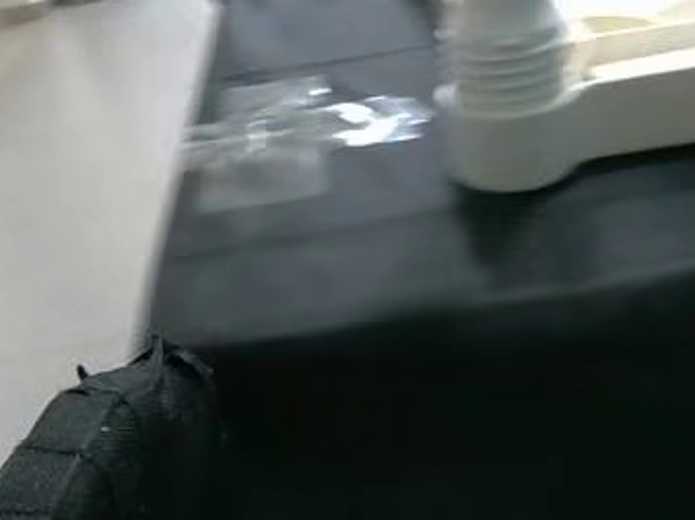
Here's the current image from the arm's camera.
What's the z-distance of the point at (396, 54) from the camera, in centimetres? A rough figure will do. Somewhere near 50cm.
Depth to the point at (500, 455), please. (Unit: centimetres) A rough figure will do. Somewhere near 30cm.
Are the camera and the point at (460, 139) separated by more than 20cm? yes
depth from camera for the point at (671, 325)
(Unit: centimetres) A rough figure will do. That's 28cm.
